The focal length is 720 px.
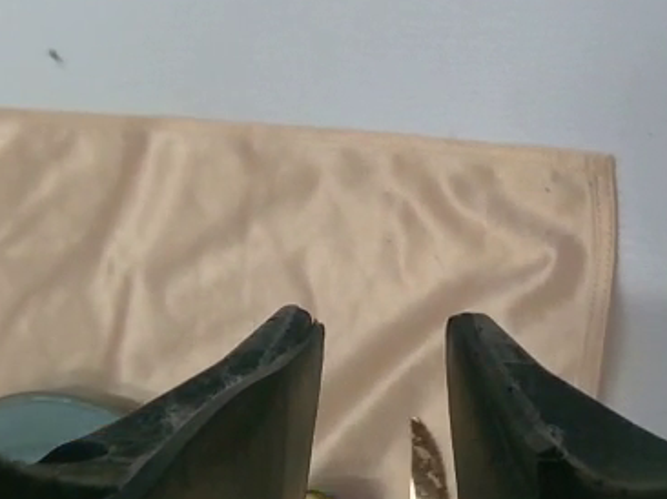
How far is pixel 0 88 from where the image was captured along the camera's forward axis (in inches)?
16.98

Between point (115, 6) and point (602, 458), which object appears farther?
point (115, 6)

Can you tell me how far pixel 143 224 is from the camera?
1.260 feet

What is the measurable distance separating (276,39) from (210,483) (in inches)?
12.69

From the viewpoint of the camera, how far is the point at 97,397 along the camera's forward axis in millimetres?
388

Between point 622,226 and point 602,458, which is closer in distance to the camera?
point 602,458

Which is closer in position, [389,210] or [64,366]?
[389,210]

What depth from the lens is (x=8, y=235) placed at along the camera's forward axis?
41.9 centimetres

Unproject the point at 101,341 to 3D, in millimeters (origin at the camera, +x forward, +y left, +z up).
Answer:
(390, 122, -48)

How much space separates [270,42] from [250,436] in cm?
30.9

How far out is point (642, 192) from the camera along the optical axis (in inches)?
11.36

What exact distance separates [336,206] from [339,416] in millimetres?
98

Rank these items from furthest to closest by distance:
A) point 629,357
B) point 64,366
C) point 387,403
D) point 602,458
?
point 64,366, point 387,403, point 629,357, point 602,458

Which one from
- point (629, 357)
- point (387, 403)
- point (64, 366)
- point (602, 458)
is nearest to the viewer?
point (602, 458)

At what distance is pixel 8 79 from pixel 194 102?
0.425 feet

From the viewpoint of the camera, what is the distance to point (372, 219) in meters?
0.335

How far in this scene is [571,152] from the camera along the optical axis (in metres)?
0.301

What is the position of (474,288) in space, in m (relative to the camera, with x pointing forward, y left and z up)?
(0.314, -0.063, -0.017)

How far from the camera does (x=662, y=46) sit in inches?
11.35

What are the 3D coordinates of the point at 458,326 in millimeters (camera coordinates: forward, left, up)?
(124, -22, -13)

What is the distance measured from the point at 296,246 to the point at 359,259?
0.110 ft

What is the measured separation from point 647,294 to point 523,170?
0.243 ft

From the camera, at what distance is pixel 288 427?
106 millimetres
